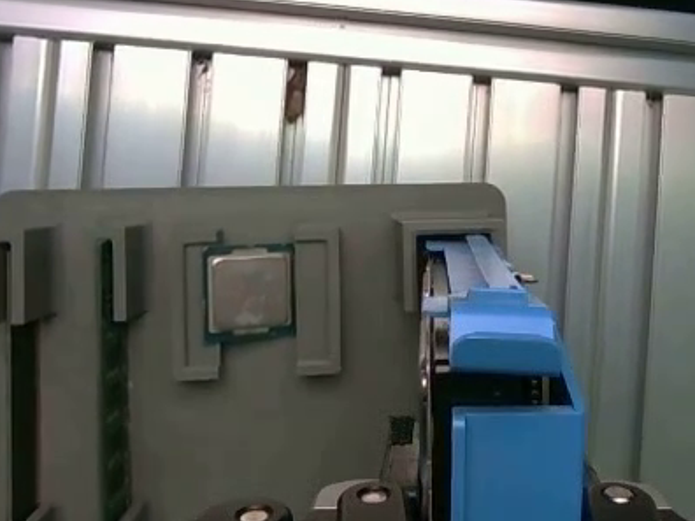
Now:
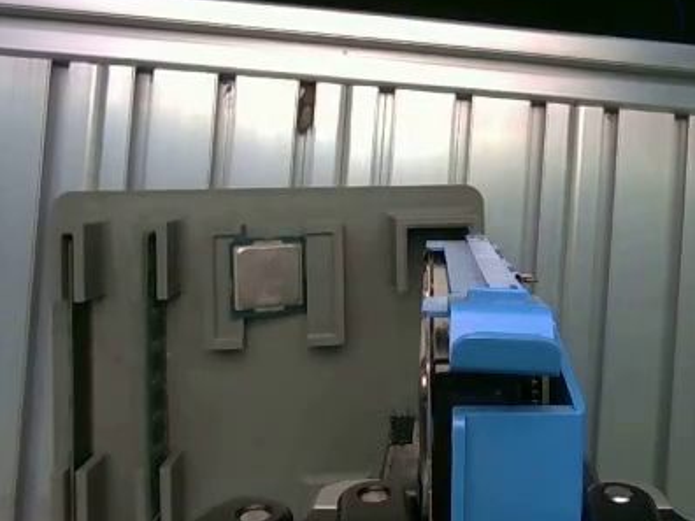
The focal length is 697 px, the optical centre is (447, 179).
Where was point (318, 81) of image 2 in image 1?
[310, 60]
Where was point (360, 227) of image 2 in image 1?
[360, 233]
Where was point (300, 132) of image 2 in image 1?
[289, 121]
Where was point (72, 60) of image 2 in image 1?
[17, 34]
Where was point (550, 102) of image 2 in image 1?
[583, 86]
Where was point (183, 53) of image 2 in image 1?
[150, 27]
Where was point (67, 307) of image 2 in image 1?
[4, 331]
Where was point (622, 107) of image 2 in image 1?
[666, 92]
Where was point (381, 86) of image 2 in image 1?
[385, 67]
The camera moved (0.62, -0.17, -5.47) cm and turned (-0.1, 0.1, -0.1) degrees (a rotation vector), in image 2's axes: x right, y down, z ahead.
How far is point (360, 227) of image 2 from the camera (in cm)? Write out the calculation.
Match in image 1: (360, 233)
Lens distortion: small
With the camera's turn undone = (360, 233) rotated by (0.1, -0.1, 0.1) degrees = (359, 232)
Parallax in y = 232 − 227 = 5 px, too small to triangulate
Estimated depth ≈ 34.5 cm
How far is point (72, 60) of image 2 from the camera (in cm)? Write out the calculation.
Match in image 1: (17, 34)
Lens distortion: small
With the camera's turn undone = (17, 34) rotated by (0.1, -0.1, 0.1) degrees = (15, 32)
Parallax in x = 15 − 72 = -57 px
Pixels from centre = 15 − 447 = -432 px
Depth = (focal length × move right − pixels from centre × move ahead) ÷ parallax = (697 × 0.62 − (-432) × (-5.47)) ÷ (-57) = (432.14 − 2363.04) ÷ (-57) = -1930.9 ÷ (-57) = 33.9 cm
